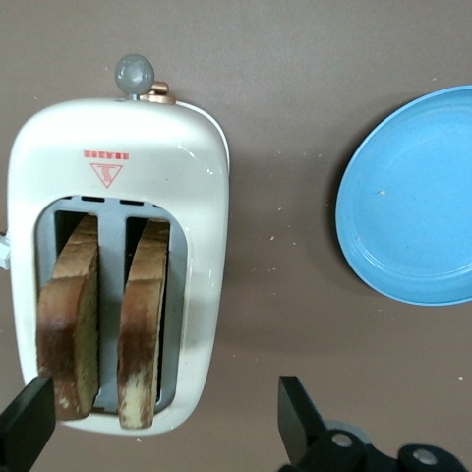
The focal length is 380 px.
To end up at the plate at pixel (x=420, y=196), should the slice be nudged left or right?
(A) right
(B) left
A
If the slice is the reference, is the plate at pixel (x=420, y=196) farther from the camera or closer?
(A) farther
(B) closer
A
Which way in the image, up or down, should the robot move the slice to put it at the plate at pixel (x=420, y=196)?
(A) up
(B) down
A
